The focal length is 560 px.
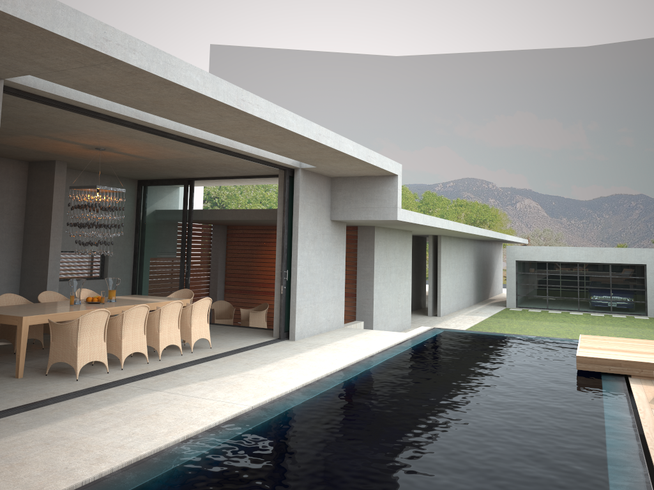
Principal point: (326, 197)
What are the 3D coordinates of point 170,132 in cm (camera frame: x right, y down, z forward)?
(-215, -90, 774)

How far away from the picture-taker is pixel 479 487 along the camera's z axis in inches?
165

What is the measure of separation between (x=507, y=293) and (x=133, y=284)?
1761 cm

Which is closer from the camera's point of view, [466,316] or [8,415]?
[8,415]

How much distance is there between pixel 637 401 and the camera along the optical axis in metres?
6.76

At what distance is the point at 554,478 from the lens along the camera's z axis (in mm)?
4400

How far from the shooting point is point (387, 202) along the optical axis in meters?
11.5

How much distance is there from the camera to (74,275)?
39.6ft

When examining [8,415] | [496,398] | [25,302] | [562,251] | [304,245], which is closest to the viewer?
[8,415]

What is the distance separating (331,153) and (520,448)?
5.30 meters

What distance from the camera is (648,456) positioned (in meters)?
8.27

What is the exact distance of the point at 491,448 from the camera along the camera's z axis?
16.5 feet

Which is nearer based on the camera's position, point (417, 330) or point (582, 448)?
point (582, 448)

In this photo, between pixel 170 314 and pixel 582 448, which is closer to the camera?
pixel 582 448

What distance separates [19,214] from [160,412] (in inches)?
264

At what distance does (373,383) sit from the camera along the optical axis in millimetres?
7410

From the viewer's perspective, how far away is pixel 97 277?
12614 mm

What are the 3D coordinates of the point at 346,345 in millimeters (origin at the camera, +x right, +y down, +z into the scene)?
(352, 2677, 10211)

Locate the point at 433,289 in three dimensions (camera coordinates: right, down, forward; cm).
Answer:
(400, 346, 2113)

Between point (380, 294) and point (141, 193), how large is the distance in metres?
6.54

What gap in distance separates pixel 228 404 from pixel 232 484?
2123 mm

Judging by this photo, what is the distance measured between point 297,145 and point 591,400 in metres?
5.14

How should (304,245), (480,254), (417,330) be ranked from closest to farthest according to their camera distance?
(304,245)
(417,330)
(480,254)
